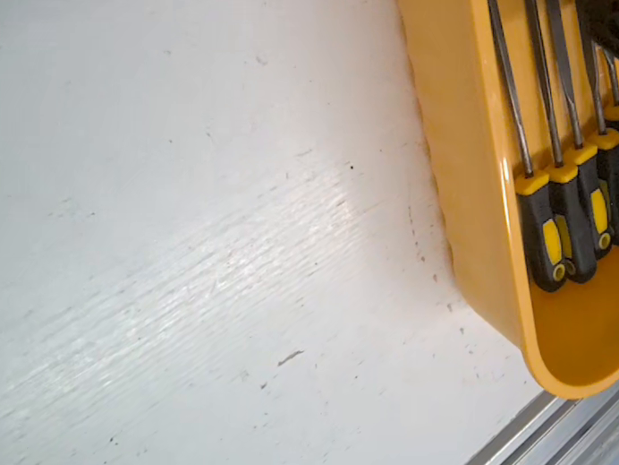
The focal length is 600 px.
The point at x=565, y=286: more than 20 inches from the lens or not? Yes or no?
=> No.
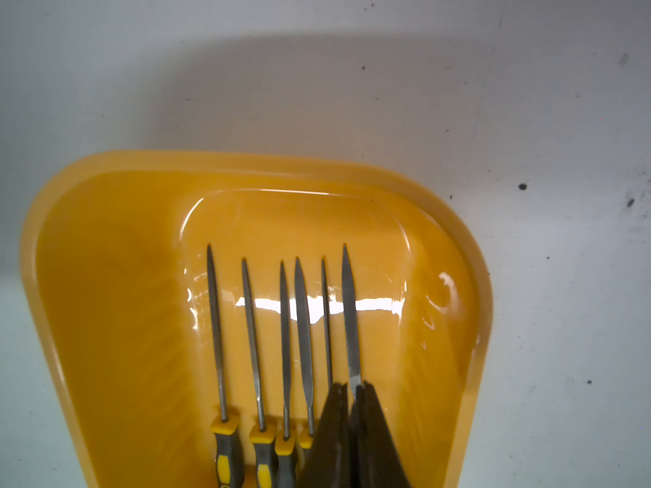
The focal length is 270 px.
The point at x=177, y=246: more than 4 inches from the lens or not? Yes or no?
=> Yes.
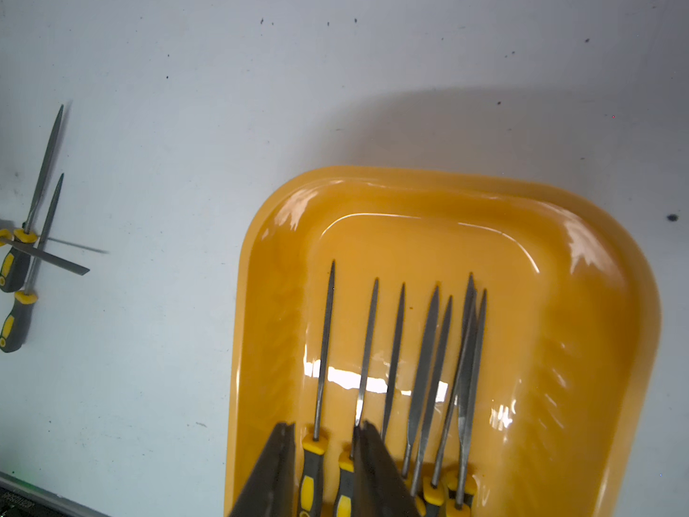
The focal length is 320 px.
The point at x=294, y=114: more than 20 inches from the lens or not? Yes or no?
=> No.
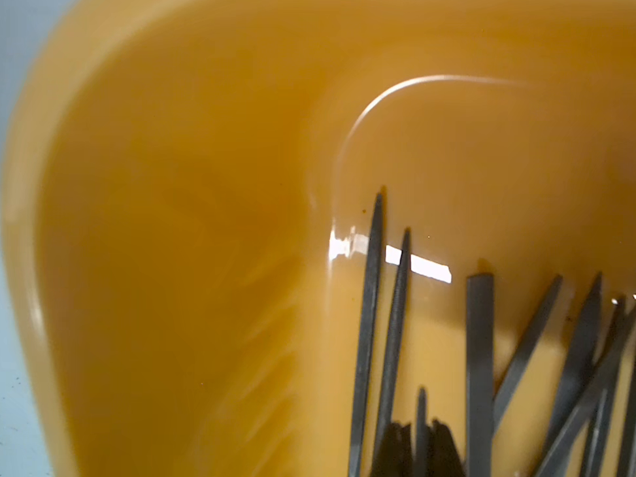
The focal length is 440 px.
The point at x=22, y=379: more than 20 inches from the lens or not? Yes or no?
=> No.
